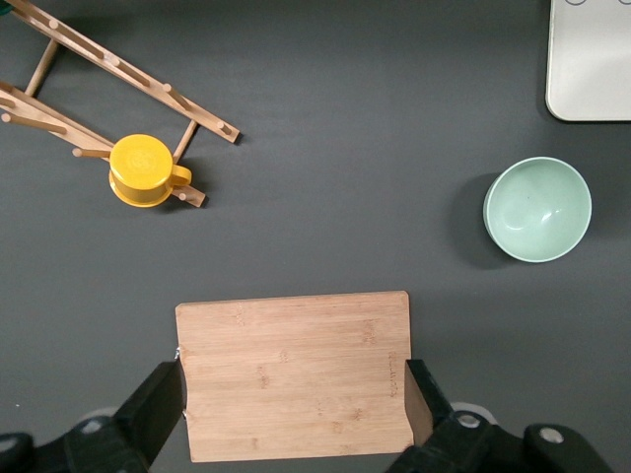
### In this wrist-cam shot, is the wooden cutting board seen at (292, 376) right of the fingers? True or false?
false

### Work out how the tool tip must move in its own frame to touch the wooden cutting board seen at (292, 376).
left 2.8 cm / down 16.6 cm / forward 36.9 cm

